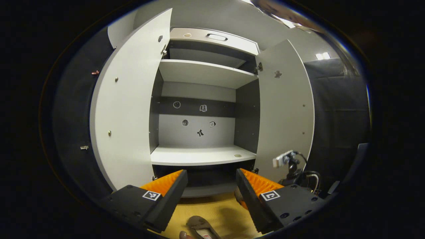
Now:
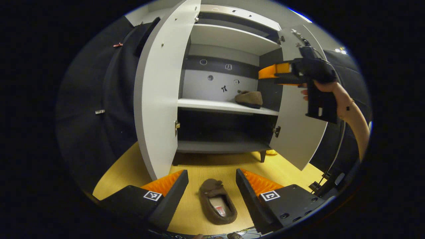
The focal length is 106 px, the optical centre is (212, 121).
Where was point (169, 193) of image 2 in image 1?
on the gripper
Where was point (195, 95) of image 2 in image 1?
[171, 143]
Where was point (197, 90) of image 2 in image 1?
[172, 138]
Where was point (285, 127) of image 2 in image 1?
[264, 171]
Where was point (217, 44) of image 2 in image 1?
[190, 83]
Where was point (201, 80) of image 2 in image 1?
[176, 126]
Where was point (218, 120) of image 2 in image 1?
hidden
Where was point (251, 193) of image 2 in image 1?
on the gripper
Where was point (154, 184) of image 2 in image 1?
on the gripper
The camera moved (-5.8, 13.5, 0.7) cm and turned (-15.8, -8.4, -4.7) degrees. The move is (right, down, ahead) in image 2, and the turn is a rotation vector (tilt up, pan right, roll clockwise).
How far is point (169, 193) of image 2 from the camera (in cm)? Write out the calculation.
Same point in image 1: it moves with the camera, so can't triangulate
Estimated depth ≈ 7.9 cm
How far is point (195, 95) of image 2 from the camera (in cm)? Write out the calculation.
Same point in image 1: (171, 143)
Lens distortion: too large to triangulate
Estimated depth ≈ 67.3 cm
